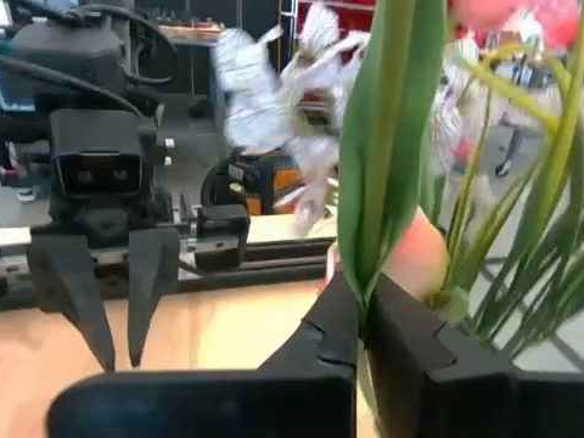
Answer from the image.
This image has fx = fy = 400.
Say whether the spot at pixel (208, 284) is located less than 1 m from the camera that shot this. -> Yes.
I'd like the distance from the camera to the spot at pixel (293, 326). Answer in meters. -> 0.462 m.
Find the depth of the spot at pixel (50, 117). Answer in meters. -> 0.235 m.
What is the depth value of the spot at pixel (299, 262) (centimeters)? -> 55.0 cm.
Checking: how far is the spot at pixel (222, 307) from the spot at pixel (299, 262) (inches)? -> 4.9 in.
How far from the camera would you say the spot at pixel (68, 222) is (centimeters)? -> 24.9 cm.
